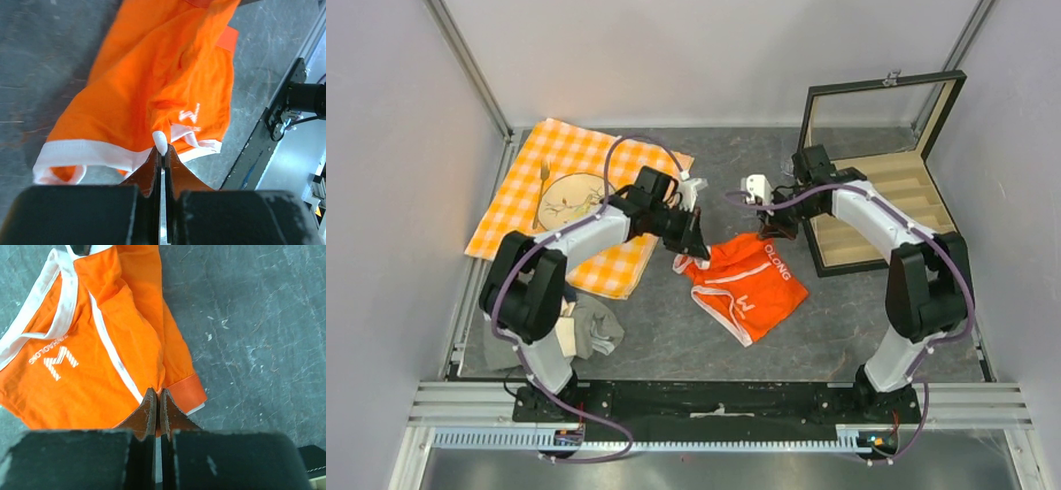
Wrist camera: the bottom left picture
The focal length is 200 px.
Ranking the surface at x=149, y=398 and the surface at x=94, y=349 by distance from the camera, which comes out farther?
a: the surface at x=94, y=349
b: the surface at x=149, y=398
Answer: a
Is the surface at x=147, y=431 farther from the camera than the surface at x=115, y=386?
a: No
b: Yes
Answer: a
Can you tell how far the orange cloth located at x=102, y=347 is from the camera?
a: 0.39 metres
b: 0.23 metres
c: 0.66 metres
Answer: b
Along the viewing direction, how far away is the surface at x=51, y=326?
a: 0.22 metres
b: 0.11 metres
c: 0.05 metres
d: 0.44 metres
Answer: a
camera to the surface at x=254, y=328 distance pls
a: 0.24 metres
b: 0.49 metres
c: 1.00 metres
Answer: a
What is the distance between the camera and the surface at x=230, y=414?
a: 0.55 metres
b: 1.19 metres
c: 0.25 metres
d: 0.11 metres
Answer: c
